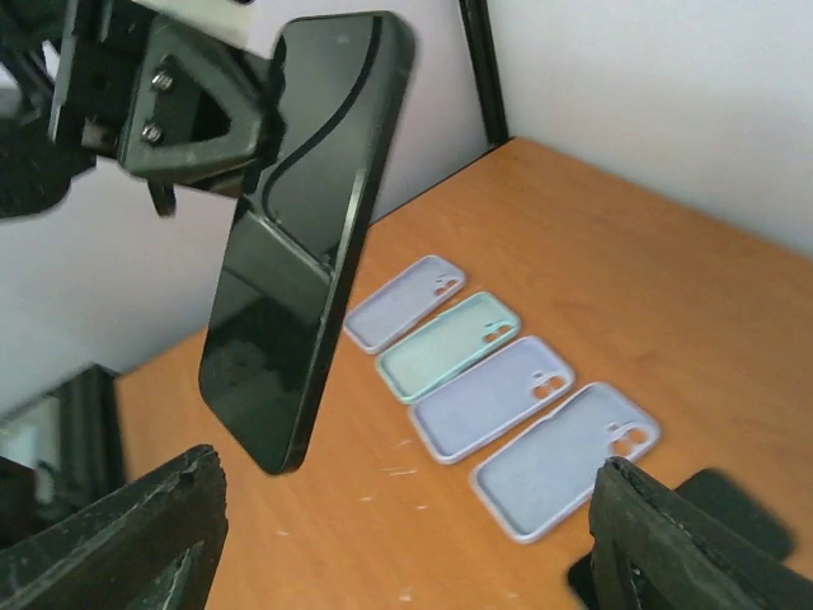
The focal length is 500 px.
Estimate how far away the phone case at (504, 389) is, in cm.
49.4
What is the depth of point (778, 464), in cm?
37.4
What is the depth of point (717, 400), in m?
0.420
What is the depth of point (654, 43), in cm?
51.1
